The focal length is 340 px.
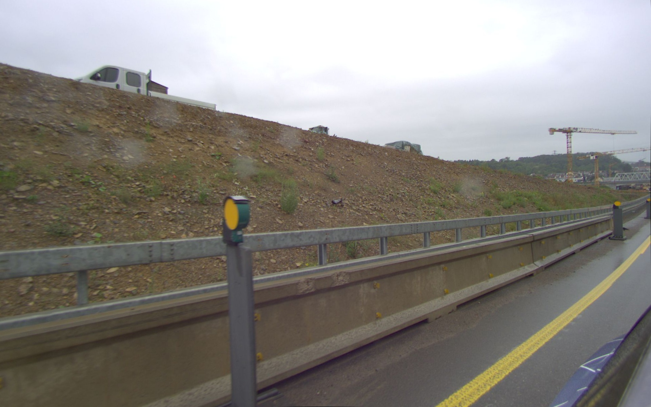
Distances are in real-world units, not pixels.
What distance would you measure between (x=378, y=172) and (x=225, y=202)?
10201mm

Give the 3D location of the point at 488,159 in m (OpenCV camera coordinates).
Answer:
(16.19, -3.71, 32.66)

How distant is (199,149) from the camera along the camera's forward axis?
10420 mm

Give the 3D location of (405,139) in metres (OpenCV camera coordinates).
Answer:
(7.64, -5.24, 30.41)

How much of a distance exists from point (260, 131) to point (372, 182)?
17.5ft

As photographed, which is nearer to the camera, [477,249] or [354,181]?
[477,249]

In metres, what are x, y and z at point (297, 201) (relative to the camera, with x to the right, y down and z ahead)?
(-0.71, 0.06, 9.97)

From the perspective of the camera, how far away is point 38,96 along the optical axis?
8.78m

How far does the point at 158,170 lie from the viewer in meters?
8.37

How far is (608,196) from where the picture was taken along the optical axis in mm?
55750

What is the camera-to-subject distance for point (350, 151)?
58.1 feet

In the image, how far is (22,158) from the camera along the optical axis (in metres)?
6.51

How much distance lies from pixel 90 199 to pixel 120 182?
1.01 m

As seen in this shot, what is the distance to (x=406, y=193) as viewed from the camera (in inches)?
616

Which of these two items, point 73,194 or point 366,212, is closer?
point 73,194

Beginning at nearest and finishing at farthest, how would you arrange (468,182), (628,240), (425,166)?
(628,240) < (425,166) < (468,182)

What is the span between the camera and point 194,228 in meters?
6.81

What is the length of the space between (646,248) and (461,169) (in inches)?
672

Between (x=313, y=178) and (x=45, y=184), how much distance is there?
7.85m

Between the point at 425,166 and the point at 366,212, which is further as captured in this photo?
the point at 425,166

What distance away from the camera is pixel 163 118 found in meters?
10.9

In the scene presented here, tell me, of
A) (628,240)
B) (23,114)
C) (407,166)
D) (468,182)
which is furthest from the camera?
(468,182)

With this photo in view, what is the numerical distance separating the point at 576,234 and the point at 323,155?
9.31 m
